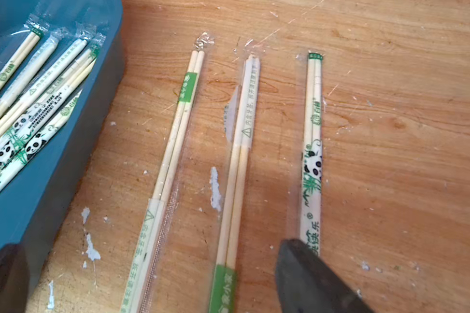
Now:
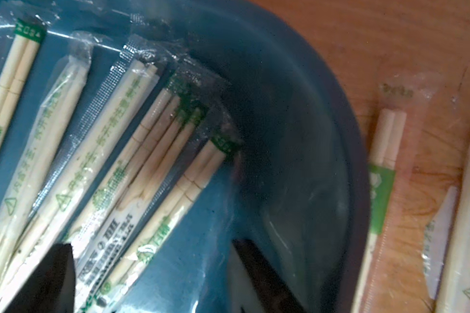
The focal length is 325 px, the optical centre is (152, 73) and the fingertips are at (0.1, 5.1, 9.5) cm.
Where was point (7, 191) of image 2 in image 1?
[10, 88]
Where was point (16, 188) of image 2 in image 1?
[15, 87]
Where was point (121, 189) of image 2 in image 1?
[60, 86]
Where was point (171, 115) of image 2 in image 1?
[88, 57]
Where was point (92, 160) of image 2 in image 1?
[50, 74]
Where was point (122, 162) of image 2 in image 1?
[63, 76]
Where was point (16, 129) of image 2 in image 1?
[22, 65]
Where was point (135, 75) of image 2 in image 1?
[76, 43]
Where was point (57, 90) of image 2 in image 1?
[42, 49]
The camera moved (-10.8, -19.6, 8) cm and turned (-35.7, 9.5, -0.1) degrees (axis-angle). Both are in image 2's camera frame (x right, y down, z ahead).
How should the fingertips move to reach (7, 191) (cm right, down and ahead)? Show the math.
Match in image 1: (10, 88)
Lens distortion: small
Corrected for the turn = (10, 88) rotated by (35.7, -9.5, 0.1) degrees = (-100, -151)
Disparity in y = -151 - 191 = -342 px
Pixels from centre = -151 - 73 = -224 px
Depth = (focal length * move down - pixels from centre * move ahead) / disparity = (325 * (-19.6) - (-224) * 8) / (-342) = (-6370 - (-1792)) / (-342) = -4578 / (-342) = 13.4 cm
Right of the camera ≈ -6.0 cm
Down from the camera ≈ 4.5 cm
Offset = (right, down, depth) - fingertips = (-6.0, 4.5, 13.4) - (0.1, 5.1, 9.5) = (-6.1, -0.6, 3.9) cm
If I closed now, would that point be between the fingertips? no
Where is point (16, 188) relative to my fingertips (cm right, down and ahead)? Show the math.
Match in image 1: (15, 87)
Lens distortion: small
Corrected for the turn = (15, 87) rotated by (35.7, -9.5, 0.1) degrees = (-93, -152)
Disparity in y = -152 - 188 = -340 px
Pixels from centre = -152 - 73 = -225 px
Depth = (focal length * move down - pixels from centre * move ahead) / disparity = (325 * (-19.6) - (-225) * 8) / (-340) = (-6370 - (-1800)) / (-340) = -4570 / (-340) = 13.4 cm
Right of the camera ≈ -5.6 cm
Down from the camera ≈ 4.4 cm
Offset = (right, down, depth) - fingertips = (-5.6, 4.4, 13.4) - (0.1, 5.1, 9.5) = (-5.7, -0.7, 3.9) cm
If I closed now, would that point be between the fingertips? no
